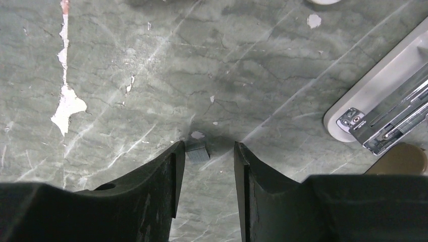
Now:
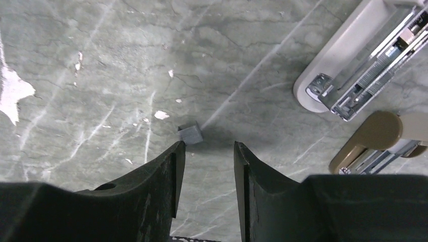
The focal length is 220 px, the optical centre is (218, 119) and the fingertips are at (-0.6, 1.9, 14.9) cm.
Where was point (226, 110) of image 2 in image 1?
[258, 134]
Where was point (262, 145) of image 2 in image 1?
[287, 167]
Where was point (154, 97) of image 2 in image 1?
[193, 119]
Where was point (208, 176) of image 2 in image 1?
[232, 192]
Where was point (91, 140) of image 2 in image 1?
[129, 153]
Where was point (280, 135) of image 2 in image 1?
[306, 159]
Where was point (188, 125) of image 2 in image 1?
[220, 146]
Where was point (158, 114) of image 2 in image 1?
[194, 134]
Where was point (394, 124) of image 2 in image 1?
[418, 157]
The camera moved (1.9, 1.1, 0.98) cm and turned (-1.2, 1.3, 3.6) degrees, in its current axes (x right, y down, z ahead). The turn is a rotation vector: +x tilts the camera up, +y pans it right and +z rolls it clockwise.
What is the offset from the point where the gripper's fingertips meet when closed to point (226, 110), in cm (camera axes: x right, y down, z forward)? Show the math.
Same point in image 1: (258, 134)
Lens distortion: small
With the camera's turn undone = (258, 134) rotated by (1.2, -1.3, -3.6) degrees = (254, 127)
Disparity in x = 254 - 226 = 28 px
Pixels from centre = 254 - 218 = 36 px
Depth = (focal length * move right - pixels from centre * move ahead) / disparity = (220 * 1.9 - 36 * 0.98) / 28 = (418 - 35.28) / 28 = 382.72 / 28 = 13.7 cm
Right of the camera = (x - centre x) * depth / focal length = (226 - 218) * 13.7 / 220 = 0.5 cm
Down from the camera = (y - centre y) * depth / focal length = (110 - 119) * 13.7 / 220 = -0.6 cm
From the fingertips = (right, down, depth) - fingertips = (0.5, -0.6, 13.7) - (-0.6, 1.9, 14.9) = (1.1, -2.5, -1.2) cm
If I closed now, would that point be between the fingertips? no
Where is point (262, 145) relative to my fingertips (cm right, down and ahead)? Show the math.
Same point in image 1: (287, 167)
Lens distortion: small
With the camera's turn undone = (287, 167) rotated by (1.2, -1.3, -3.6) degrees = (284, 158)
Disparity in x = 284 - 262 = 22 px
Pixels from centre = 284 - 218 = 66 px
Depth = (focal length * move right - pixels from centre * move ahead) / disparity = (220 * 1.9 - 66 * 0.98) / 22 = (418 - 64.68) / 22 = 353.32 / 22 = 16.1 cm
Right of the camera = (x - centre x) * depth / focal length = (262 - 218) * 16.1 / 220 = 3.2 cm
Down from the camera = (y - centre y) * depth / focal length = (145 - 119) * 16.1 / 220 = 1.9 cm
From the fingertips = (right, down, depth) - fingertips = (3.2, 1.9, 16.1) - (-0.6, 1.9, 14.9) = (3.8, 0.0, 1.2) cm
If I closed now, would that point be between the fingertips? maybe
